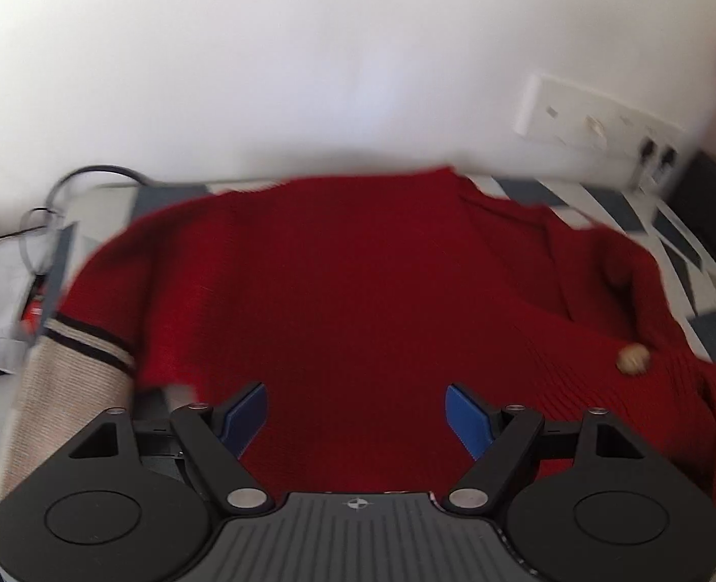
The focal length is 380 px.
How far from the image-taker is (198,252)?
28.4 cm

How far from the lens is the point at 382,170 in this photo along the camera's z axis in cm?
42.6

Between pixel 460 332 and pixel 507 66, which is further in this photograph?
pixel 507 66

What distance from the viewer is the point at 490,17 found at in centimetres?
30.1

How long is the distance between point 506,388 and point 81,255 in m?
0.39

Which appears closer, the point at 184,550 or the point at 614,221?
the point at 184,550

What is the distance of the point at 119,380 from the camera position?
0.21 metres

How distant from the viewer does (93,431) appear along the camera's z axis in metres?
0.07

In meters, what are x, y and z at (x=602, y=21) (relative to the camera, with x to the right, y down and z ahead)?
(0.309, -0.341, 0.302)

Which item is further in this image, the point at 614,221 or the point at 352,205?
the point at 614,221

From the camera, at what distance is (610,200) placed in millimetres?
487

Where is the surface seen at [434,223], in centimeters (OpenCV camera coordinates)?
(7.4, -6.6, 35.8)

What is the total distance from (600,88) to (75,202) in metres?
0.68

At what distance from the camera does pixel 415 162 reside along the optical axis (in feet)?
1.40

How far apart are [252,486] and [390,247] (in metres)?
0.28

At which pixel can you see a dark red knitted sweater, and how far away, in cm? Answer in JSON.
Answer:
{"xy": [345, 288], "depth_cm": 28.6}

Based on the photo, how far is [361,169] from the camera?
0.42m

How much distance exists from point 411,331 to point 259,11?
0.31 m

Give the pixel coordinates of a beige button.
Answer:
[633, 360]
